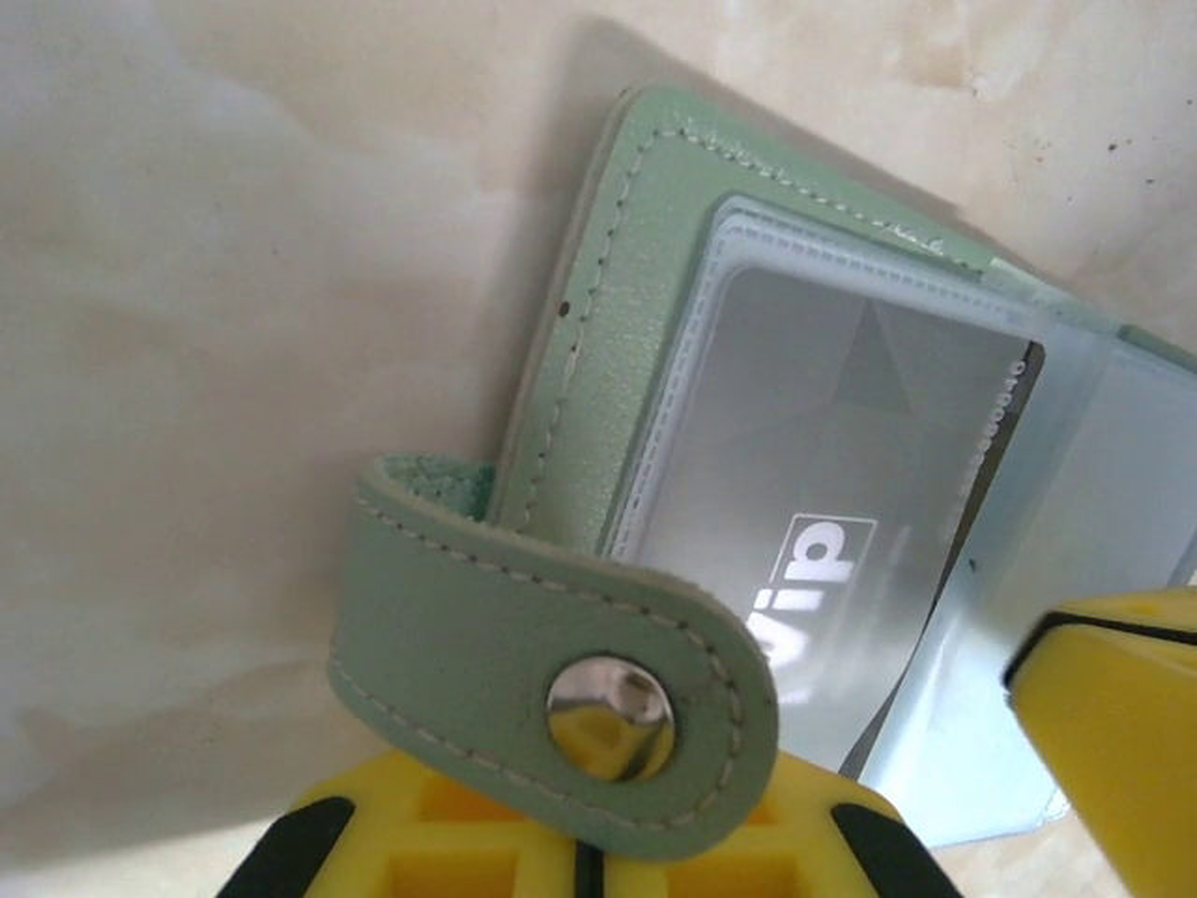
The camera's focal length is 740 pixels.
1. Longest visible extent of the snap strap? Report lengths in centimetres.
Maybe 4 centimeters.
